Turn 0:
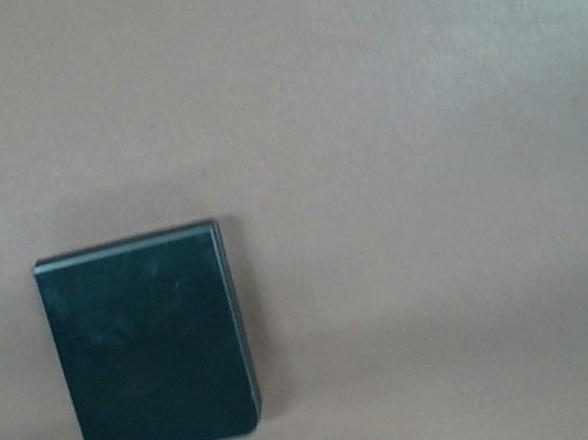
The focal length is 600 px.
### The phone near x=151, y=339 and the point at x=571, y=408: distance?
Roughly 16.3 centimetres.

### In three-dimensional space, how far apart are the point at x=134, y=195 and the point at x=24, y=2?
Roughly 8.4 centimetres.

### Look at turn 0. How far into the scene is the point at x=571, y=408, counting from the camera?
Roughly 23.4 centimetres.

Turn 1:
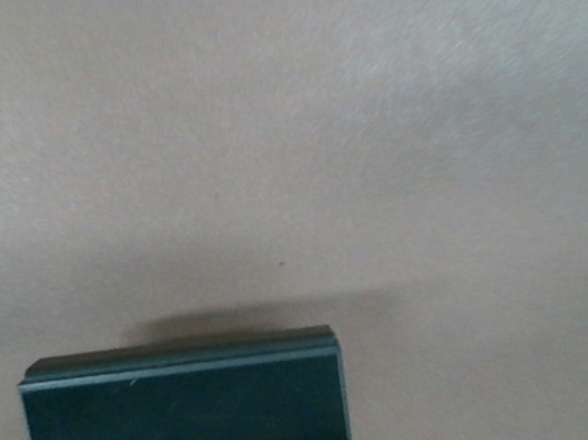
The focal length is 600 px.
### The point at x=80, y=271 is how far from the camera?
Roughly 16.7 centimetres.

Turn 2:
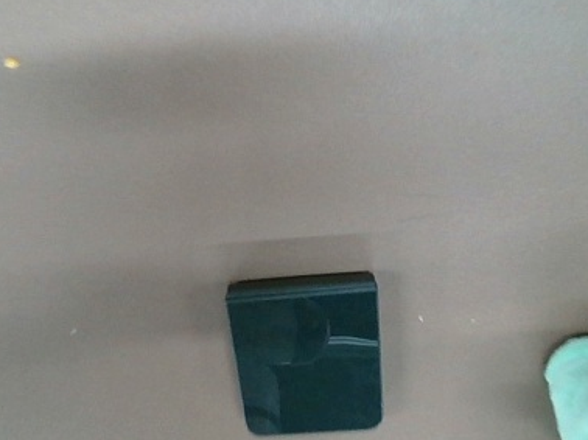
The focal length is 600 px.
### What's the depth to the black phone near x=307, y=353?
Roughly 29.1 centimetres.

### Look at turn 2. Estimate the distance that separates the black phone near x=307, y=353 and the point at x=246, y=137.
Roughly 10.7 centimetres.

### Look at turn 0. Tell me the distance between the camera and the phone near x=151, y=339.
Roughly 21.8 centimetres.

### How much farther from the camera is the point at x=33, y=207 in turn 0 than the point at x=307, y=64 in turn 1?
6.5 centimetres.

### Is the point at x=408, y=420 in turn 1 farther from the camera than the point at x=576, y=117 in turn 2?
No.

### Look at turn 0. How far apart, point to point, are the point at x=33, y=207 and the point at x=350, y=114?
Roughly 12.9 centimetres.

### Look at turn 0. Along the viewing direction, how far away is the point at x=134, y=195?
Roughly 23.2 centimetres.

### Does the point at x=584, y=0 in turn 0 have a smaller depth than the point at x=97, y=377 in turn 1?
No.

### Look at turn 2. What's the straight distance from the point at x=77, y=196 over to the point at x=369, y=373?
Roughly 16.5 centimetres.

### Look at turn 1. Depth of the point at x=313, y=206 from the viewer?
Roughly 17.0 centimetres.

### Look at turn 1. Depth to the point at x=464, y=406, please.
Roughly 17.8 centimetres.

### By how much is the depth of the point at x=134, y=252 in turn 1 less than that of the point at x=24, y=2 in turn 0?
6.0 centimetres.

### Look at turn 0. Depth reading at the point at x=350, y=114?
Roughly 22.8 centimetres.

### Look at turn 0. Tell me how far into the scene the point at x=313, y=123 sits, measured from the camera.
Roughly 22.9 centimetres.

